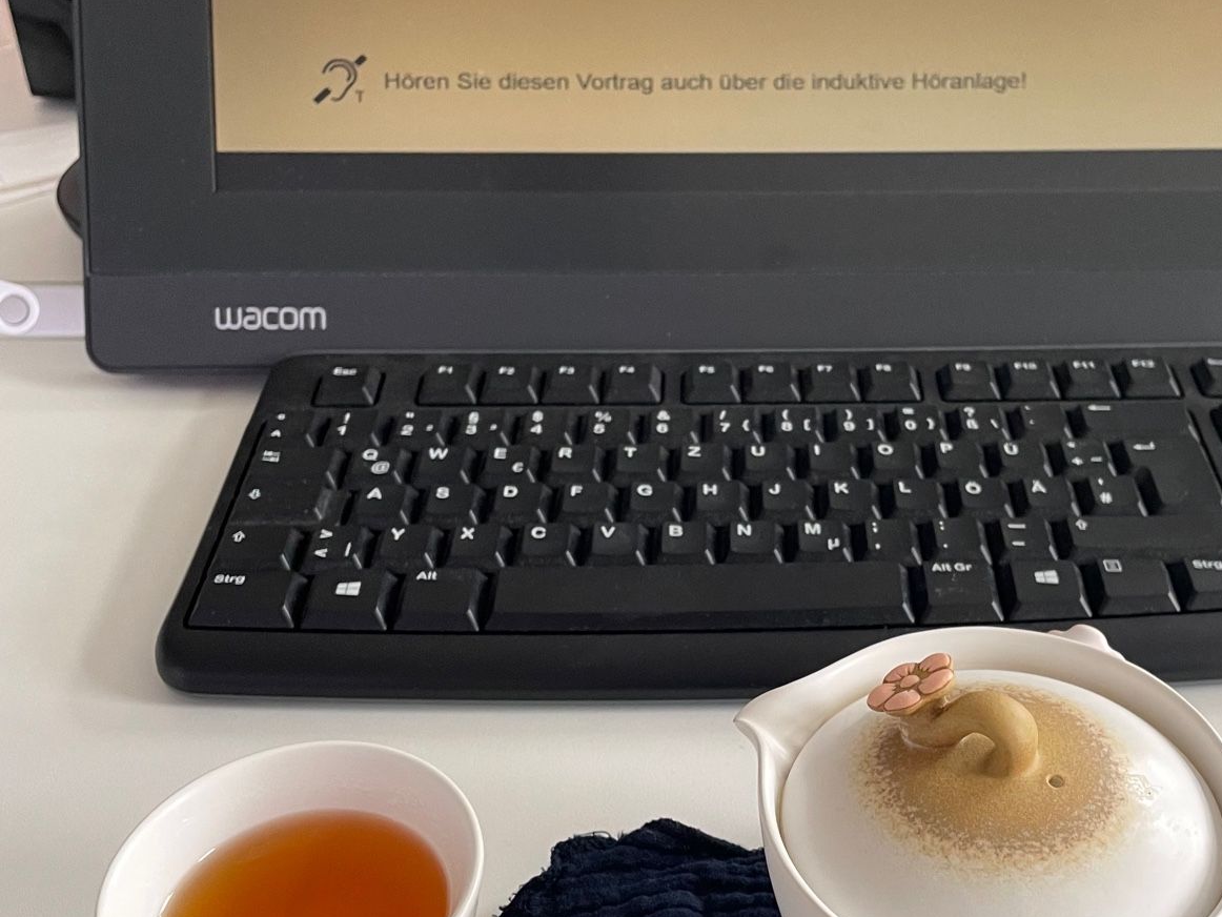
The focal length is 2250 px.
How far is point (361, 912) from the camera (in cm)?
50.2
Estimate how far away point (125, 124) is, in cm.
70.1
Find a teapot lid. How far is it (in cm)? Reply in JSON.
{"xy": [1003, 824], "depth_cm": 45.5}
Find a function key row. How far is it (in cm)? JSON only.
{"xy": [852, 379], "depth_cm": 69.4}
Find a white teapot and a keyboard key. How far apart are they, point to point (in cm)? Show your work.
White teapot: pixel (997, 852), depth ≈ 45.2 cm
Keyboard key: pixel (705, 599), depth ≈ 60.0 cm
Difference across the image ≈ 7.8 cm
Depth difference = 60.0 - 45.2 = 14.8 cm
Straight-line distance = sqrt(difference across the image^2 + depth difference^2) = sqrt(7.8^2 + 14.8^2) = 16.7 cm
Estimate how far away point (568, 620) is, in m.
0.595
